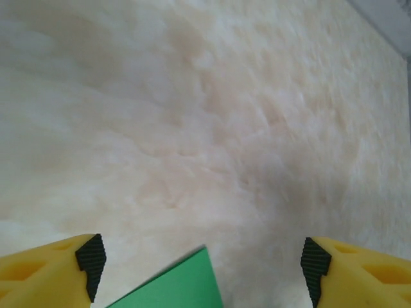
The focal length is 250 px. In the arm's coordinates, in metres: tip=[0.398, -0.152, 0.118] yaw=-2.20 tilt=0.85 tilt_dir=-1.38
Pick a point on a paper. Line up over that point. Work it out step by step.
Paper: pixel (174, 289)
Spot straight below the gripper: (110, 219)
Offset right in the picture ≈ 0.053 m
Offset up in the picture ≈ -0.058 m
Picture right, in the arm's axes = (cos(yaw), sin(yaw)) = (cos(-2.20), sin(-2.20)) = (-0.589, -0.808)
Picture up, in the arm's axes = (-sin(yaw), cos(yaw)) = (0.808, -0.589)
Move = offset right · picture right + offset up · picture up = 0.053 · (-0.589, -0.808) + (-0.058) · (0.808, -0.589) = (-0.078, -0.009) m
Target = tip + move = (0.398, -0.152) + (-0.078, -0.009) = (0.320, -0.161) m
Distance to move = √((-0.078)² + (-0.009)²) = 0.079 m
Lined up already (within 0.02 m)? 0.079 ≥ 0.02, so no
